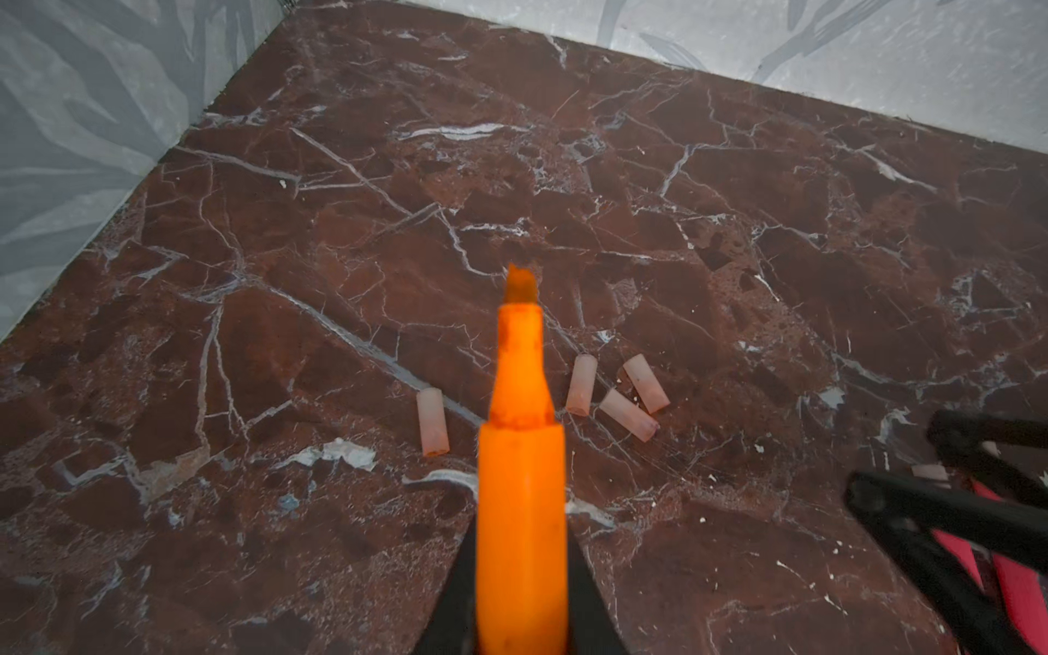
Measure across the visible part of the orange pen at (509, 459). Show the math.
Real size ~ 1.6 cm
Edges: (478, 459), (565, 459)
Size in the image = 565 - 478 = 87 px
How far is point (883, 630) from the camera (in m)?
0.211
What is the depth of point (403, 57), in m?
0.389
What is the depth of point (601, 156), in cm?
35.7
